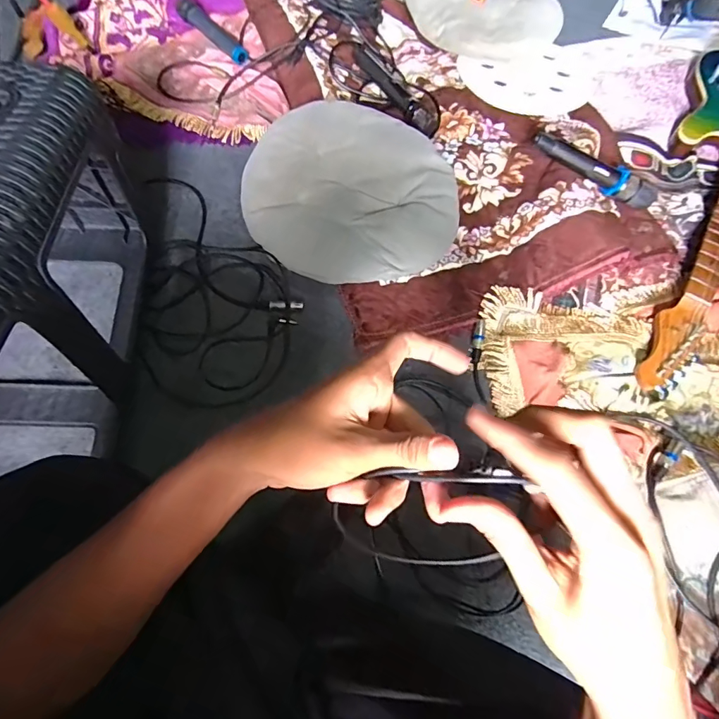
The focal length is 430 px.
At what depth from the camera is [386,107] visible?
2.911 ft

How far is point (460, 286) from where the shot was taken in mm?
723

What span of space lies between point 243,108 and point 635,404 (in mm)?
895

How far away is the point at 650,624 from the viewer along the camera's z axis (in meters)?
0.20

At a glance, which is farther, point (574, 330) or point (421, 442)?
point (574, 330)

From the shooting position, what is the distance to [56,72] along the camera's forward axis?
49.6 centimetres

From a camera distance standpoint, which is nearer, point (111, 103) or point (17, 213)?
point (17, 213)

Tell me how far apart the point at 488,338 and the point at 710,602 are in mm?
439

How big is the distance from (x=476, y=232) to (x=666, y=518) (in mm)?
514

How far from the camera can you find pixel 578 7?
1072 millimetres

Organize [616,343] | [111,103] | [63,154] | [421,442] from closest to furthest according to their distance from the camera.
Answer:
[421,442], [63,154], [616,343], [111,103]

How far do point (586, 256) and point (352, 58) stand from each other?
2.114ft

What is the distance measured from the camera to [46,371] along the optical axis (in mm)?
648

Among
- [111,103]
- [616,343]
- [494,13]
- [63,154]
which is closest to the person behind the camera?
[63,154]

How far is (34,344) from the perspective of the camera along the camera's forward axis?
64.3cm

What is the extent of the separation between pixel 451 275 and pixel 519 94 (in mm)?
500

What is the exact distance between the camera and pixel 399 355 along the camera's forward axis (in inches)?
10.99

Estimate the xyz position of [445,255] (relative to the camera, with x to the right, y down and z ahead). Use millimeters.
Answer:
(150, -181, 744)

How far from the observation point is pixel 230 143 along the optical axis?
84.5 cm

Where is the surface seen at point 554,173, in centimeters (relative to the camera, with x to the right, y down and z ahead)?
(36.4, -34.9, 79.7)

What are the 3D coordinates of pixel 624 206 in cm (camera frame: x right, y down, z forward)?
(49.2, -28.6, 79.5)

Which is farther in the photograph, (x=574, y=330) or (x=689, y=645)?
(x=574, y=330)

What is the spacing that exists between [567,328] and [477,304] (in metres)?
0.15
